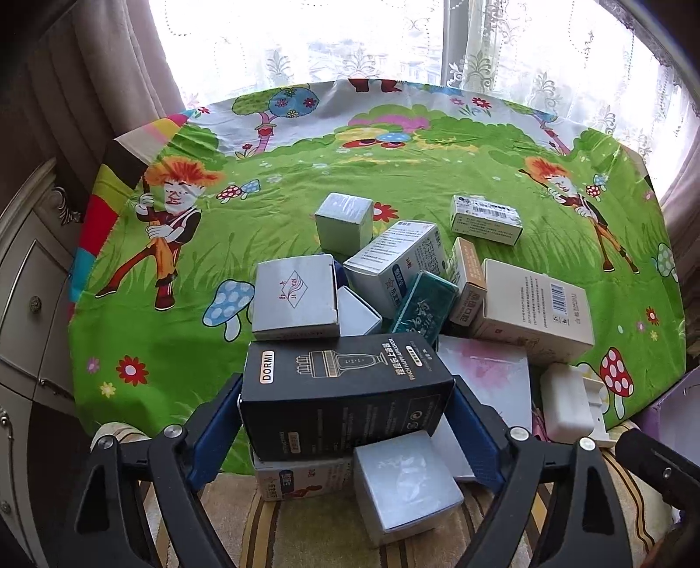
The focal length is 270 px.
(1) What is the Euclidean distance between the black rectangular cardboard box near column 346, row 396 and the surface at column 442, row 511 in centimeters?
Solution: 6.0cm
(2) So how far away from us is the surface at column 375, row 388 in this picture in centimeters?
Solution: 9.6cm
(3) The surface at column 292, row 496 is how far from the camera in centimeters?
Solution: 11.7cm
